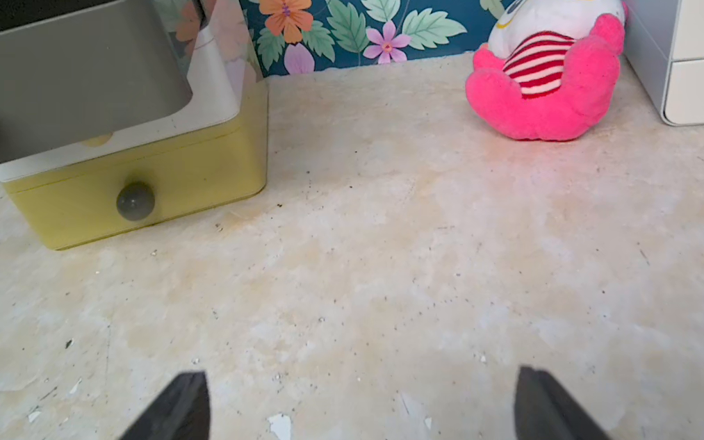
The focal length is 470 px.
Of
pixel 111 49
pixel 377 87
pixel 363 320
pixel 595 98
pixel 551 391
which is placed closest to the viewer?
pixel 551 391

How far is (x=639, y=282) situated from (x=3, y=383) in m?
0.409

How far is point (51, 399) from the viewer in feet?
1.033

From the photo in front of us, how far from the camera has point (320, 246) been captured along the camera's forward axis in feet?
1.179

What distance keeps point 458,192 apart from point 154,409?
0.312 metres

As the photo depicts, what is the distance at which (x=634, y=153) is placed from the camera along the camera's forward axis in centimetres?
36.3

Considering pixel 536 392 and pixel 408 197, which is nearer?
pixel 536 392

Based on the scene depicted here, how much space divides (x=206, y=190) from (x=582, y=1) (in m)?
0.358

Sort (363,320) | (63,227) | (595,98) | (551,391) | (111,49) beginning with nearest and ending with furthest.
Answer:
1. (551,391)
2. (111,49)
3. (363,320)
4. (595,98)
5. (63,227)

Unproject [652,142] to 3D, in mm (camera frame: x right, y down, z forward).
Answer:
(237, -58, 367)

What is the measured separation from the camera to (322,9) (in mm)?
558

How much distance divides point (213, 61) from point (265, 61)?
0.297 m

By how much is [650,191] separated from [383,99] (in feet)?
0.853

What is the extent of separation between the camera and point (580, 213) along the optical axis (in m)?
0.332

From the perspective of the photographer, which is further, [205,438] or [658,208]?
[658,208]

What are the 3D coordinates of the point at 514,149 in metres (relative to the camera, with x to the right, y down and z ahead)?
(0.138, -0.058, 0.394)

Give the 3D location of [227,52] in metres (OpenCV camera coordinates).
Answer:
(-0.102, -0.130, 0.369)

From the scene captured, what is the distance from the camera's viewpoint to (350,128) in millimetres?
466

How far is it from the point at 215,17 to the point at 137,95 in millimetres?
159

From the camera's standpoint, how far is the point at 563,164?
14.54 inches

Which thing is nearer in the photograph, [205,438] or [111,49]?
[205,438]

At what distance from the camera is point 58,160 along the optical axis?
0.364 meters

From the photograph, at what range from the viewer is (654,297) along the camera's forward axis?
0.914 feet
